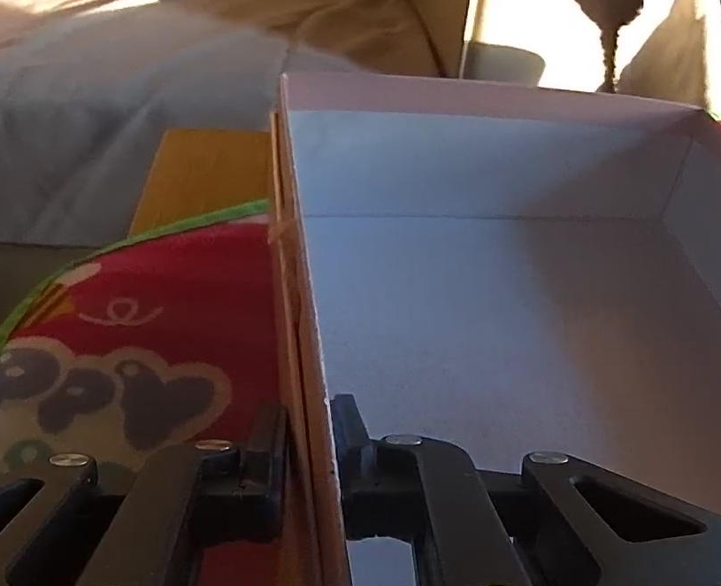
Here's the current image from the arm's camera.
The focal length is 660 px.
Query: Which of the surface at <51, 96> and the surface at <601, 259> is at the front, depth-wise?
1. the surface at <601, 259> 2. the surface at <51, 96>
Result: 1
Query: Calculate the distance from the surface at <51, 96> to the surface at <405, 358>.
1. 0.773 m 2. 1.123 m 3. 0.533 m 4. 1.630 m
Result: 3
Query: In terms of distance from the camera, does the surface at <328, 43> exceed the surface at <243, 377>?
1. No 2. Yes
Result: 2
